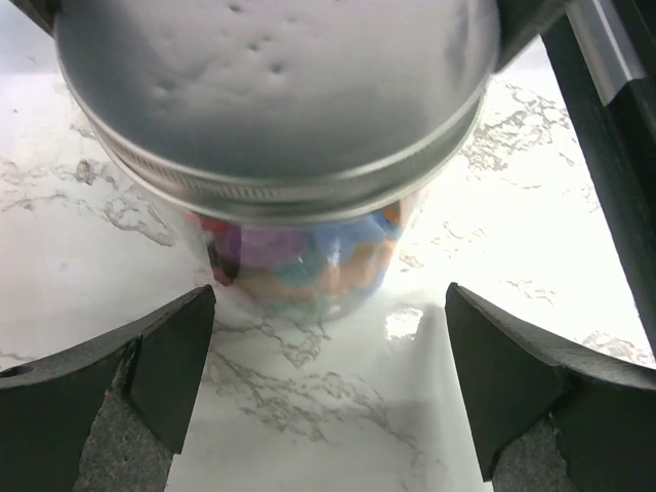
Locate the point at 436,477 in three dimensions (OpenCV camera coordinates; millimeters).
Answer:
(35, 79, 137)

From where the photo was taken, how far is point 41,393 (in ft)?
0.201

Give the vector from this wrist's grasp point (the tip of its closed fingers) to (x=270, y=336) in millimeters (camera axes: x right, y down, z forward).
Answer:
(-22, 15, 2)

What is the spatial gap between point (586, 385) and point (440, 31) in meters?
0.067

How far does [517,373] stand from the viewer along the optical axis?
0.092 meters

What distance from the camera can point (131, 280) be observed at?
156mm

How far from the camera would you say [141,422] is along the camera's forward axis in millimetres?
93

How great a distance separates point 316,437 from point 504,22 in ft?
0.433

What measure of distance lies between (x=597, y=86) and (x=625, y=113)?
0.094 feet

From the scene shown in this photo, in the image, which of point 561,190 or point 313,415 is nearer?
point 313,415

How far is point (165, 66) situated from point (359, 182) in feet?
0.128

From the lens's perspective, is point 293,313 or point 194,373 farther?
point 293,313

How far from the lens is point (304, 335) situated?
15.2 cm

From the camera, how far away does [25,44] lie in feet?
0.643

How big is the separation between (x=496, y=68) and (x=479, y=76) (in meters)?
0.023

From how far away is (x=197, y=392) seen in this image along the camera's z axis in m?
0.129

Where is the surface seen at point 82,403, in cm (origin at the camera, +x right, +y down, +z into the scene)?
(-4.5, 2.8, 7.1)

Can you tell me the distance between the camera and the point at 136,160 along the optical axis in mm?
66

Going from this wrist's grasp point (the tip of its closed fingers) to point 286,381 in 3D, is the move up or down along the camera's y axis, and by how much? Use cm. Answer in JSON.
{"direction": "down", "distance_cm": 3.0}

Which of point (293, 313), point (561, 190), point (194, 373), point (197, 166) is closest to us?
point (197, 166)

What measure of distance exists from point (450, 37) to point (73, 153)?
0.171 m

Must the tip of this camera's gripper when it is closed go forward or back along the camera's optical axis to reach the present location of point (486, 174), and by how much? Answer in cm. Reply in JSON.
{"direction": "forward", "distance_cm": 3.4}

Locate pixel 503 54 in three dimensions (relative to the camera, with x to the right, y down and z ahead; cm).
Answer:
(3.5, -4.0, 8.2)

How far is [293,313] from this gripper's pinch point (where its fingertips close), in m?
0.014

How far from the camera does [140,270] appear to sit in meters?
0.158

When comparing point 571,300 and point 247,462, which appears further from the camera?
point 571,300

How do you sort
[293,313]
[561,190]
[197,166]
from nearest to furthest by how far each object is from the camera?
[197,166] < [293,313] < [561,190]
